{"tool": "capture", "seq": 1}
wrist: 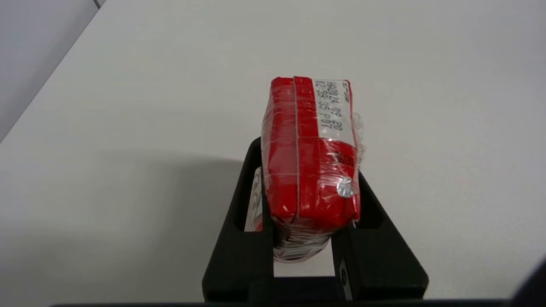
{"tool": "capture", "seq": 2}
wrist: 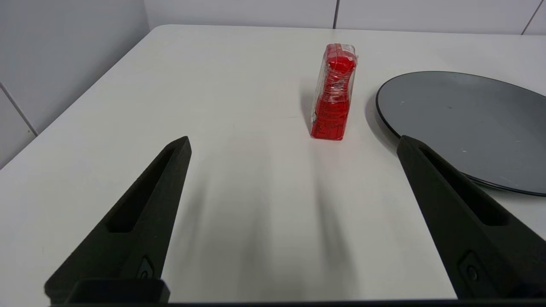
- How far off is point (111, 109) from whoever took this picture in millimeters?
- The depth is 332 mm.
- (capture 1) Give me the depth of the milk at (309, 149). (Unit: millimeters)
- I'd say 90 mm.
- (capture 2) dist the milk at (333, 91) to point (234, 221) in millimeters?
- About 149 mm, straight-line.
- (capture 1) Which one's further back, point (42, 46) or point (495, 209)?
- I'd go with point (42, 46).
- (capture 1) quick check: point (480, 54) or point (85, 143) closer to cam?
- point (85, 143)
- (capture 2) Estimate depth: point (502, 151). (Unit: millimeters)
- 284 mm.
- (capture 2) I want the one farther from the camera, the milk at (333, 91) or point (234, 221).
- The more distant is the milk at (333, 91).
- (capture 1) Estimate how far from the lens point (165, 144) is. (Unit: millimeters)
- Its depth is about 179 mm.
